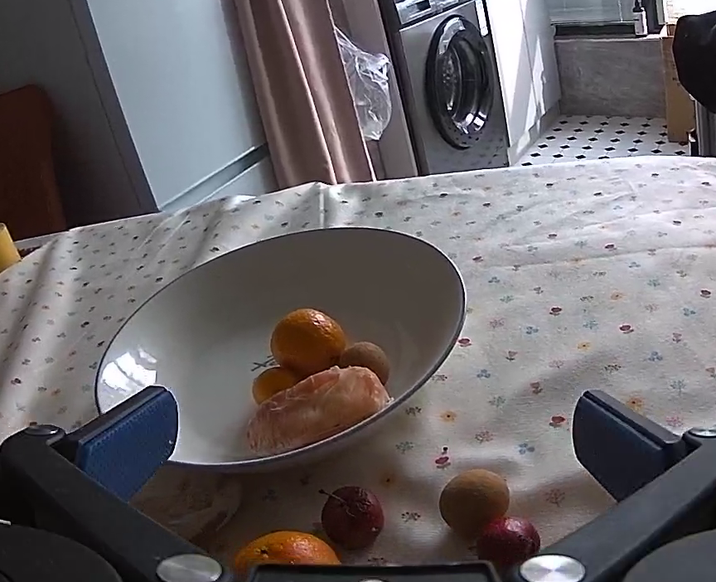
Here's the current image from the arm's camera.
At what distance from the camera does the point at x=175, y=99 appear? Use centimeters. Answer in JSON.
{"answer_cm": 109.5}
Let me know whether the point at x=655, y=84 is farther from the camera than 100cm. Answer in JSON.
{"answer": true}
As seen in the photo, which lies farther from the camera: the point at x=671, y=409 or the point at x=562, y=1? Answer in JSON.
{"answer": "point at x=562, y=1"}
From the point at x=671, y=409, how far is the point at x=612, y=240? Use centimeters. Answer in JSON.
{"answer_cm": 15.7}
